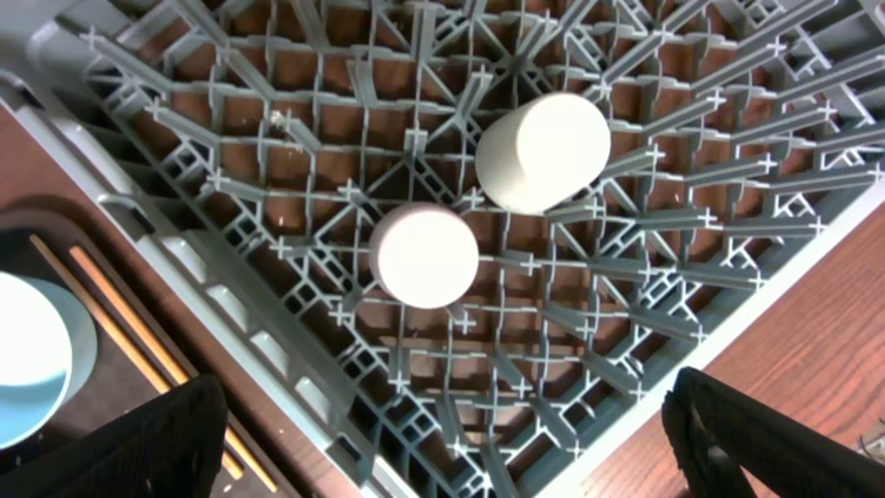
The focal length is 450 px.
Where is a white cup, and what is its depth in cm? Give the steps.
Location: (545, 145)
Edge pixels: (518, 108), (568, 196)
Size in pixels = √((568 - 518)² + (196 - 108)²) = 101 px
Real size ≈ 6.0 cm
Distance from the camera = focal length × real size / size in pixels = 450 × 6.0 / 101 = 26.7 cm
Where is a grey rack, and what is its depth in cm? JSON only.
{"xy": [244, 132], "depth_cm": 34.5}
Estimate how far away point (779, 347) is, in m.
0.384
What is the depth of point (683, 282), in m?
0.361
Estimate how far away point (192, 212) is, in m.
0.332
